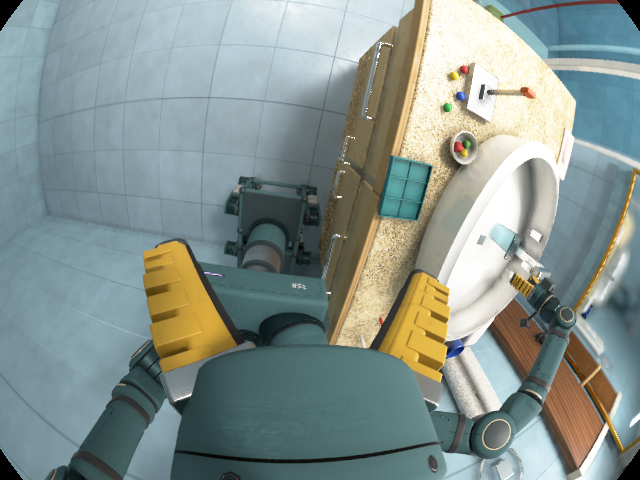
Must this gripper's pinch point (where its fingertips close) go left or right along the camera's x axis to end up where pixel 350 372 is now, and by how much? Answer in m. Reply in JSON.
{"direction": "right", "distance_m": 0.016}

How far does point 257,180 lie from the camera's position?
1.06m

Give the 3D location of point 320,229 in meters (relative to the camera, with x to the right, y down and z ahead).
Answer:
(0.003, -0.072, 1.576)

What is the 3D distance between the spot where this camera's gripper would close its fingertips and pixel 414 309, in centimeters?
5.8

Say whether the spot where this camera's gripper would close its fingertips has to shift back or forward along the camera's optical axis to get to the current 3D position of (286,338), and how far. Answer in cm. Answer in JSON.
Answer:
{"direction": "forward", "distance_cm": 34.9}

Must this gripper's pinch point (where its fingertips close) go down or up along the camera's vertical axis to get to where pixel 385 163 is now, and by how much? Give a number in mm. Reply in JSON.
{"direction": "up", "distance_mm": 206}

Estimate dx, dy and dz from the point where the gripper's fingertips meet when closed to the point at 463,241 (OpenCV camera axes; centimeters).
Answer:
(34.2, -1.7, 34.6)

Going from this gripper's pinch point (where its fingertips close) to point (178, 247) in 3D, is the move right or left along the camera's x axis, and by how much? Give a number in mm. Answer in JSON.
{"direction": "left", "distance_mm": 53}

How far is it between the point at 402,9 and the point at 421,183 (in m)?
1.40

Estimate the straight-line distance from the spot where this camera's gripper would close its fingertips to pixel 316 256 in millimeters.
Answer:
1565

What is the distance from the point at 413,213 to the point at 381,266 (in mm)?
180

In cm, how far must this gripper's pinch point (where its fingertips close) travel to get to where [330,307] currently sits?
88.6

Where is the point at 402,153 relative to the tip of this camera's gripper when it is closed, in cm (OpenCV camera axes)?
(20.5, -22.5, 37.9)

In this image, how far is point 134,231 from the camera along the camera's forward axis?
143.1 cm

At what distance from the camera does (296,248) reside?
1.06 meters

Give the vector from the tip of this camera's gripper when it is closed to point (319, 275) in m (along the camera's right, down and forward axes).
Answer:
(0.007, 0.211, 1.377)

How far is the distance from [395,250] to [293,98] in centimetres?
106.7

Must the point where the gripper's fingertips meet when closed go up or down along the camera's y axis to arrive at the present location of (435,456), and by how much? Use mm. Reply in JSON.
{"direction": "down", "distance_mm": 21}

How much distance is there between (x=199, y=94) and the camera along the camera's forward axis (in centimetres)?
106.8

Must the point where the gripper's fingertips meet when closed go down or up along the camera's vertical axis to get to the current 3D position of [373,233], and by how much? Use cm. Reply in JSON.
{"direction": "up", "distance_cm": 3.8}
